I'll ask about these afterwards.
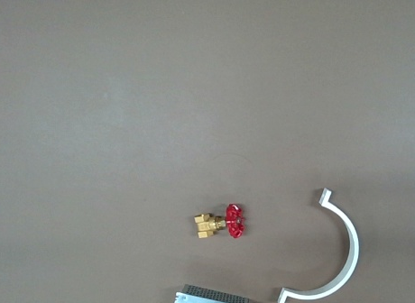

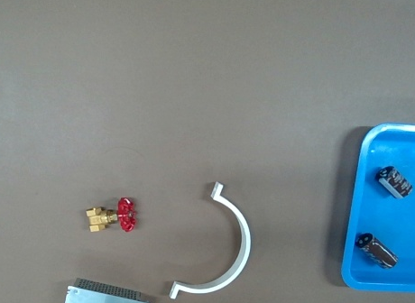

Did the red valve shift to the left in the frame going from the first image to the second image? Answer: yes
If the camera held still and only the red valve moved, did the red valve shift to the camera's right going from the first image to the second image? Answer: no
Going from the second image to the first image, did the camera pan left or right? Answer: left
